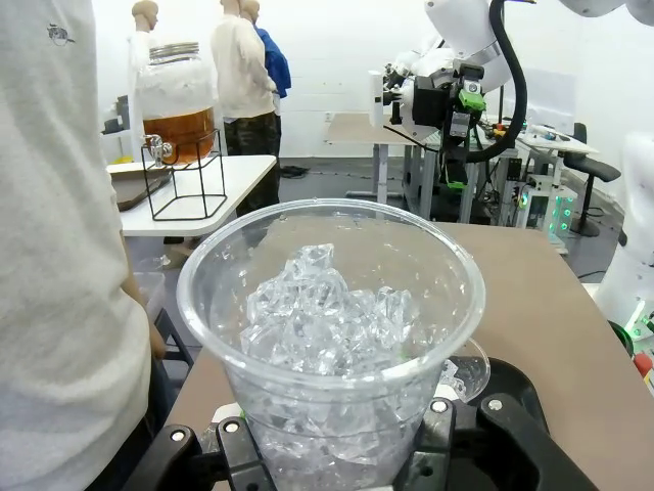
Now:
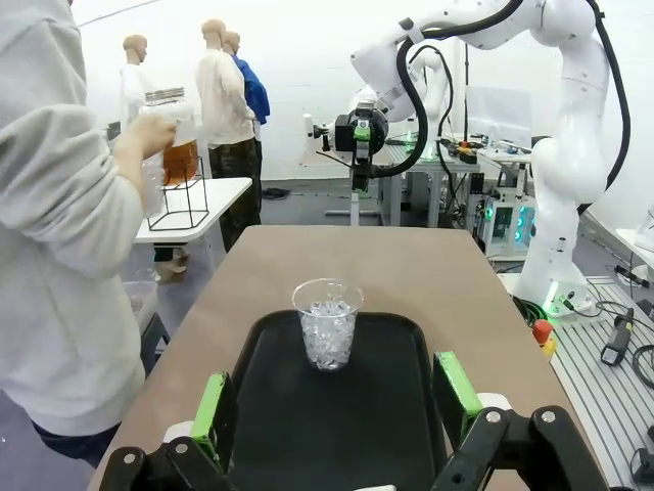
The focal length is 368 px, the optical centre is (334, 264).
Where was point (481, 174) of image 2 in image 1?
[519, 160]
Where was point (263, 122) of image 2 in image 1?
[283, 95]
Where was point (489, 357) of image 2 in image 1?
[608, 416]
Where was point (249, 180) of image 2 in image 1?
[273, 158]
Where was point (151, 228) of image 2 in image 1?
[155, 217]
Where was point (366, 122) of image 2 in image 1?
[477, 85]
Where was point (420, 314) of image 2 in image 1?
[520, 354]
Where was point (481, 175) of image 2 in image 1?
[519, 161]
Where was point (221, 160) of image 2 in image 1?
[237, 135]
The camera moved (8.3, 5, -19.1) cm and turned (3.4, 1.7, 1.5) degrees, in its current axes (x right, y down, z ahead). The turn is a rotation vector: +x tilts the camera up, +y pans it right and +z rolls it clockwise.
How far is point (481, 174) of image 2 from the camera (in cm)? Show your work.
Match in image 1: (519, 160)
Lens distortion: too large to triangulate
Depth ≈ 233.7 cm
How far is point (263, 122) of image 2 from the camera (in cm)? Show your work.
Match in image 1: (283, 95)
Lens distortion: too large to triangulate
Depth ≈ 265.3 cm
